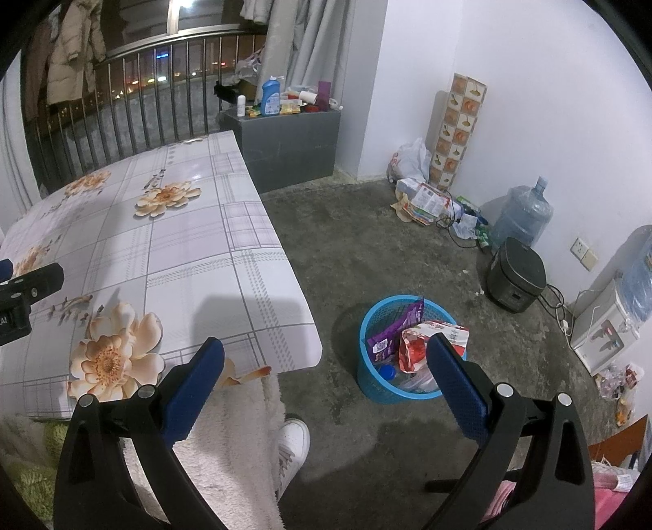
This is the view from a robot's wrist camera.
For my depth test, please say which of the point at (490, 217) and the purple wrapper is the farther object. Answer in a sentence. In this photo, of the point at (490, 217) and the purple wrapper, the more distant one is the point at (490, 217).
